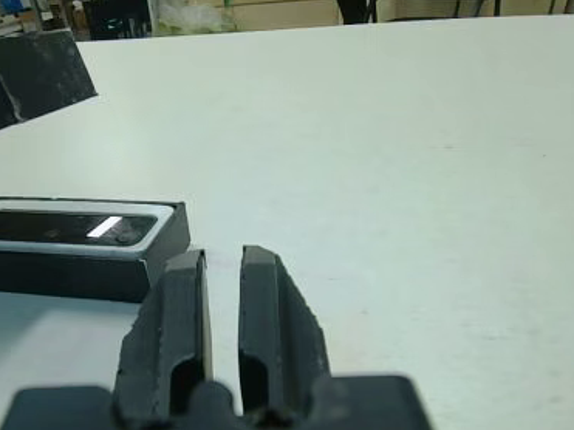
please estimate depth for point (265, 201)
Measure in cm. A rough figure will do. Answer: The depth is 25 centimetres.
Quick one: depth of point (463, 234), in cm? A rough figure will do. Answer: 22 centimetres or so.
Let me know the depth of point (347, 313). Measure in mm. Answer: About 174 millimetres from the camera.
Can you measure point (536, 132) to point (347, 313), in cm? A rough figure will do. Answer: Best guess: 21 centimetres.
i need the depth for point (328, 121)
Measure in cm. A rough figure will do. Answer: It's 35 centimetres away.
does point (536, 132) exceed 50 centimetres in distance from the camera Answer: Nope.
